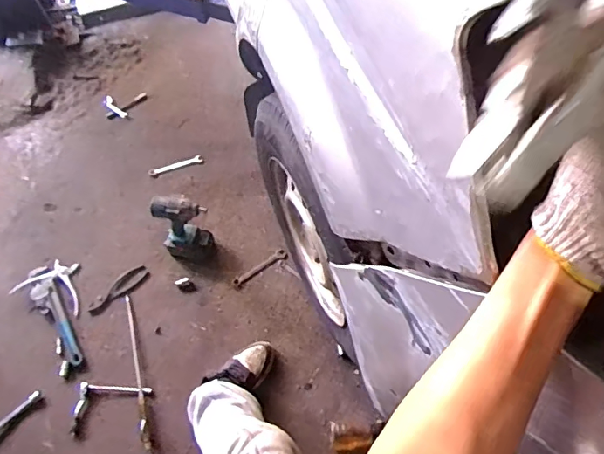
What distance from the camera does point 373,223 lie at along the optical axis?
513 mm

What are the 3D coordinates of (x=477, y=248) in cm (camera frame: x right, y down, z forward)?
(12.2, 1.5, 33.7)

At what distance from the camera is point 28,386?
1.30 m

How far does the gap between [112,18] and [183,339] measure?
71.42 inches

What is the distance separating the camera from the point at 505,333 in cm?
31.6

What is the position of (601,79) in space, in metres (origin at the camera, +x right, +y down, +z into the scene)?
(0.084, -0.041, 0.136)

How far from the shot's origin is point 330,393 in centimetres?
129.5

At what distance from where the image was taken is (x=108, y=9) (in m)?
2.38

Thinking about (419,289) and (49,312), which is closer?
(419,289)

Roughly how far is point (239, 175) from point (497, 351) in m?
1.50

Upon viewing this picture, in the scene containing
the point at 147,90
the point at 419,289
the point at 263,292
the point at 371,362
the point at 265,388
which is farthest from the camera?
the point at 147,90

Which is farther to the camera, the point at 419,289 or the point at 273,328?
the point at 273,328

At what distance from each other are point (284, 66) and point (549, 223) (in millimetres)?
400

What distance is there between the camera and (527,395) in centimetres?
31.4

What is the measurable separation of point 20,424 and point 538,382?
1.35 metres

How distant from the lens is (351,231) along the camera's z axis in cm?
55.2

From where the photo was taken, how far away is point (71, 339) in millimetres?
1376

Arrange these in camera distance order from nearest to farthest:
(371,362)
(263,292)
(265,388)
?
(371,362) → (265,388) → (263,292)

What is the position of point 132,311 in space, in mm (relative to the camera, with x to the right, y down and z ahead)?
(-503, 250, 1438)

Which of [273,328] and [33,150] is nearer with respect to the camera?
[273,328]

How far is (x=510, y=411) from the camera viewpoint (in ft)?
1.02

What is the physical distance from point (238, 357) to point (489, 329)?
1068 mm

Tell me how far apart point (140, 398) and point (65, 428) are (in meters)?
0.19
